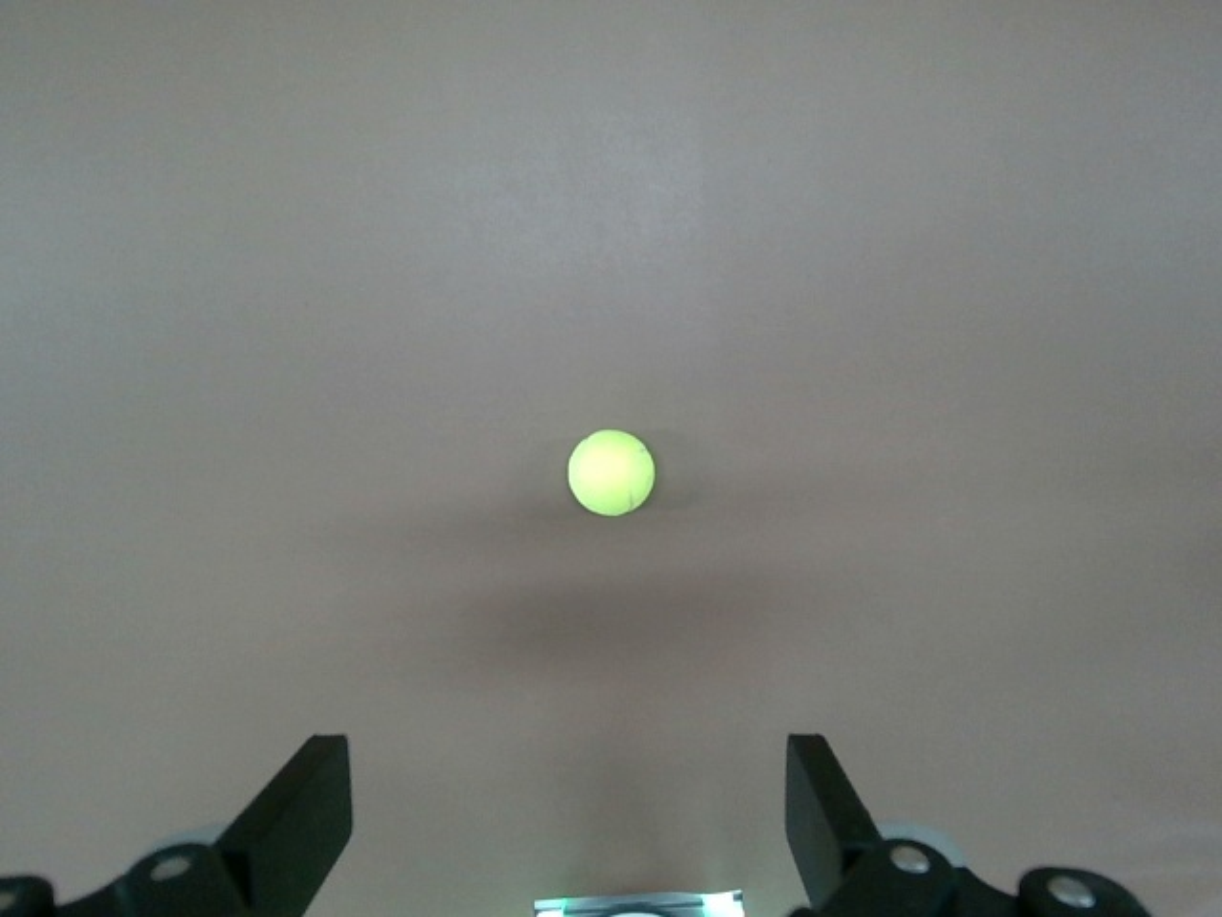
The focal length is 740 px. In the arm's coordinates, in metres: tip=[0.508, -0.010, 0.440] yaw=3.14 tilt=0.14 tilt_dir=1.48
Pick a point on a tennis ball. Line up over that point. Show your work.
Tennis ball: at (613, 463)
Spot straight below the gripper: (609, 429)
Error right in the image ~ 0.003 m
Error up in the image ~ -0.022 m
Image right, in the arm's axes = (cos(yaw), sin(yaw)) = (cos(3.14), sin(3.14)) = (-1.000, 0.002)
Image up, in the arm's axes = (-sin(yaw), cos(yaw)) = (-0.002, -1.000)
Move = error right * image right + error up * image up = 0.003 * (-1.000, 0.002) + (-0.022) * (-0.002, -1.000) = (-0.003, 0.022) m
New position = tip + move = (0.508, -0.010) + (-0.003, 0.022) = (0.505, 0.012) m
Distance to move = sqrt((-0.003)**2 + 0.022**2) = 0.022 m
Already lined up (within 0.02 m)? 0.022 >= 0.02, so no
